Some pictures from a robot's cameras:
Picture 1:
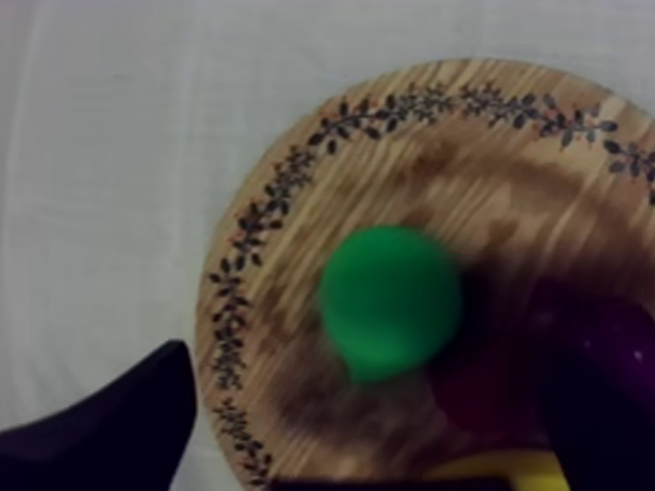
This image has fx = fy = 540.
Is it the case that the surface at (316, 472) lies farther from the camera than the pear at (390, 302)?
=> yes
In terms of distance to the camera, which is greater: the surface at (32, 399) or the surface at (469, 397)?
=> It's the surface at (32, 399).
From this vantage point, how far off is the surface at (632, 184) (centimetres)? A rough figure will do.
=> Somewhere near 23 centimetres.
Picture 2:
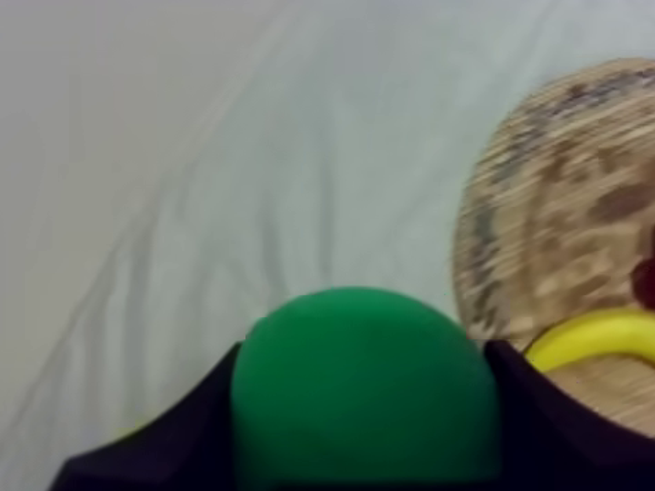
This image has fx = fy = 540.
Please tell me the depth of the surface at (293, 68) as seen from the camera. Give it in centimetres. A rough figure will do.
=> I'd say 48 centimetres.
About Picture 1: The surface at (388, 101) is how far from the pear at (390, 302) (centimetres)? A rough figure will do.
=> Approximately 11 centimetres.
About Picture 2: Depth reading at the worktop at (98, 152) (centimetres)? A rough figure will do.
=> I'd say 44 centimetres.
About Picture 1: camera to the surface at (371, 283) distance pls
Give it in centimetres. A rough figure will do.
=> That's 23 centimetres.
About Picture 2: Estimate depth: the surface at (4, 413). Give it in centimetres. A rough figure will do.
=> Depth: 54 centimetres.
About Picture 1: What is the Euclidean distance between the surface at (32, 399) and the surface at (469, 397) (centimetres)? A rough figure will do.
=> Somewhere around 38 centimetres.
